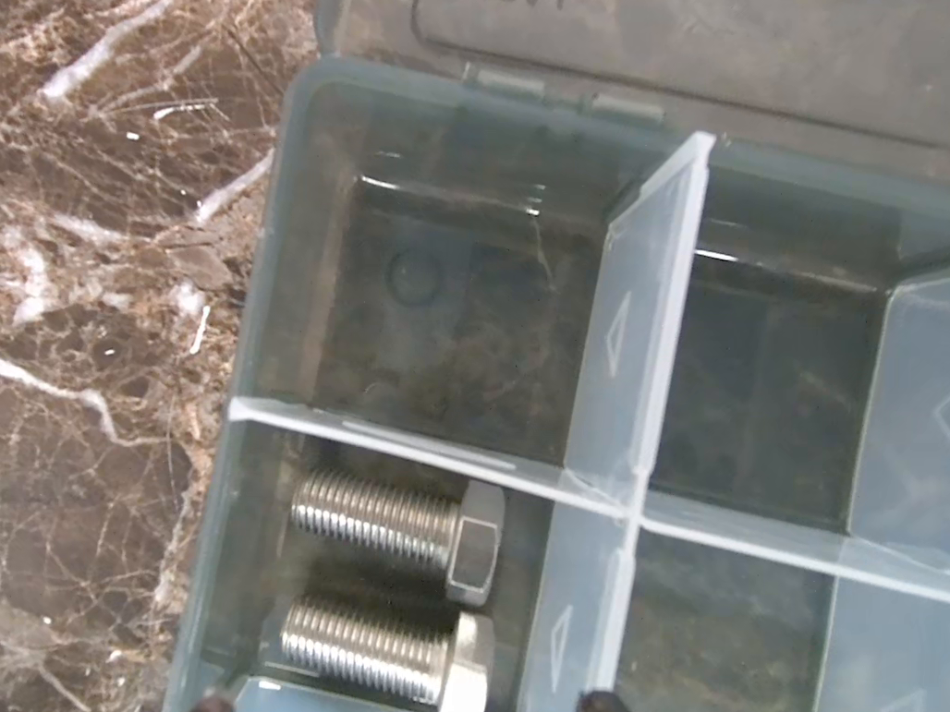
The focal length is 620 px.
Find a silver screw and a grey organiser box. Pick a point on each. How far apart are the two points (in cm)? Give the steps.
Silver screw: pixel (430, 667), depth ≈ 14.2 cm
Grey organiser box: pixel (861, 367), depth ≈ 16.0 cm
Offset across the image ≈ 12.9 cm
Depth offset = 16.0 - 14.2 = 1.8 cm
Distance = √(offset across the image² + depth offset²) = √(12.9² + 1.8²) = 13.0 cm
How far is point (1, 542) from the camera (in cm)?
16.8
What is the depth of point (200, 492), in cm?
16.7
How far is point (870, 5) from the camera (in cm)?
16.6
